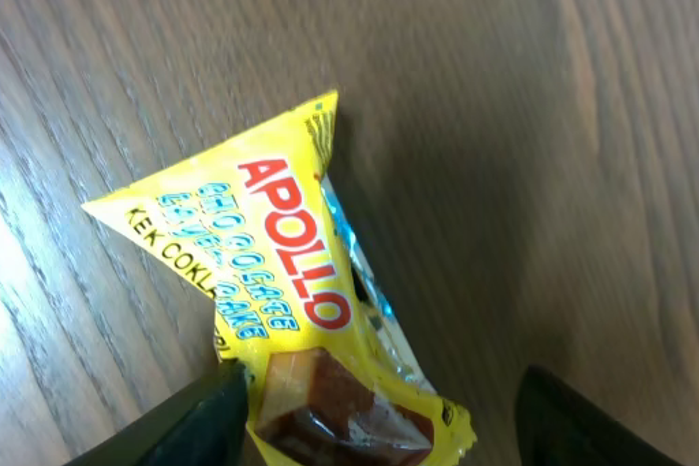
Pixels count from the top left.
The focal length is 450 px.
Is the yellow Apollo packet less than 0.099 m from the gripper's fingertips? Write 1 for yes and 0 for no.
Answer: 1
